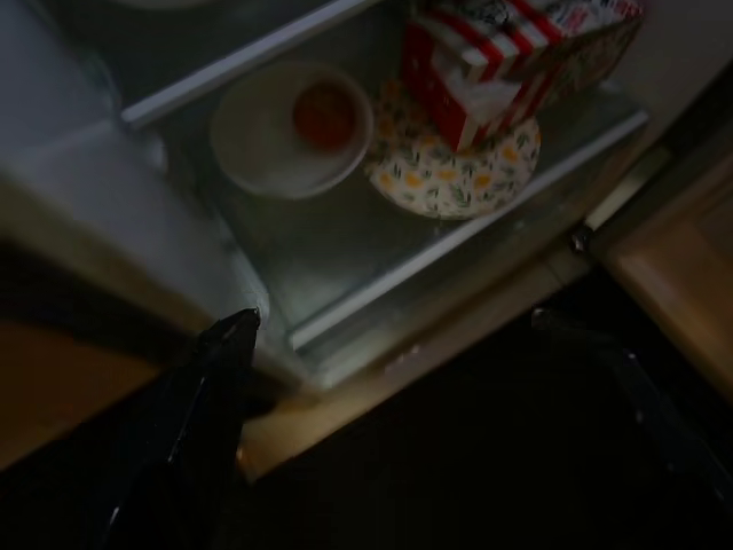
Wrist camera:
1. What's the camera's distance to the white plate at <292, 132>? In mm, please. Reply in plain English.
The white plate at <292, 132> has a depth from the camera of 457 millimetres.
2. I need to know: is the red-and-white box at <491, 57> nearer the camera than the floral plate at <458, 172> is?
Yes.
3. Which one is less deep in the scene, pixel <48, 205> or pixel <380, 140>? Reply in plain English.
Looking at pixel <48, 205> and pixel <380, 140>, what sits nearer the lens is pixel <48, 205>.
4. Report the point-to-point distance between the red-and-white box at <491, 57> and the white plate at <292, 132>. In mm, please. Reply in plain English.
The segment joining the red-and-white box at <491, 57> and the white plate at <292, 132> has a length of 195 millimetres.
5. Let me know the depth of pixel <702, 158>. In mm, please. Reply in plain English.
From the lens, pixel <702, 158> is about 458 millimetres away.
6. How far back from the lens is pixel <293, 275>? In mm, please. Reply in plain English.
Seen from the camera, pixel <293, 275> lies at a depth of 449 millimetres.
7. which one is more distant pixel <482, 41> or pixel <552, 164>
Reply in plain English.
From the camera's viewpoint, the farther of pixel <482, 41> and pixel <552, 164> is pixel <552, 164>.
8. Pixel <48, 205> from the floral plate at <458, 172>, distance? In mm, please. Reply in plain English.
The Euclidean distance from pixel <48, 205> to the floral plate at <458, 172> measures 396 millimetres.
